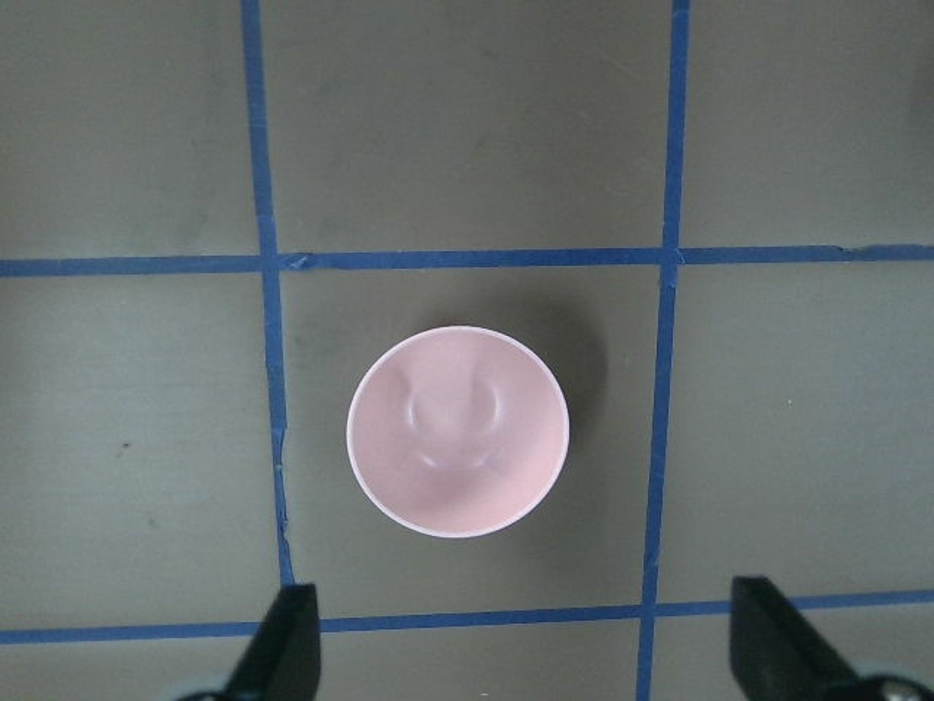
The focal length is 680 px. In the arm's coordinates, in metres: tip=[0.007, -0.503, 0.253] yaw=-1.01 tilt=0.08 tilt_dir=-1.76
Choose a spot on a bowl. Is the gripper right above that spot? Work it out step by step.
Bowl: pixel (458, 427)
Where the gripper would land: (468, 383)
Gap right in the picture ≈ -0.007 m
Gap up in the picture ≈ -0.028 m
Picture right, in the arm's axes = (cos(yaw), sin(yaw)) = (cos(-1.01), sin(-1.01)) = (0.532, -0.847)
Picture up, in the arm's axes = (-sin(yaw), cos(yaw)) = (0.847, 0.532)
Move = gap right × picture right + gap up × picture up = -0.007 × (0.532, -0.847) + (-0.028) × (0.847, 0.532) = (-0.027, -0.009) m
Target = tip + move = (0.007, -0.503) + (-0.027, -0.009) = (-0.020, -0.512) m
Length of the move = √((-0.027)² + (-0.009)²) = 0.028 m
Lined up (within 0.02 m)? 0.028 ≥ 0.02, so no
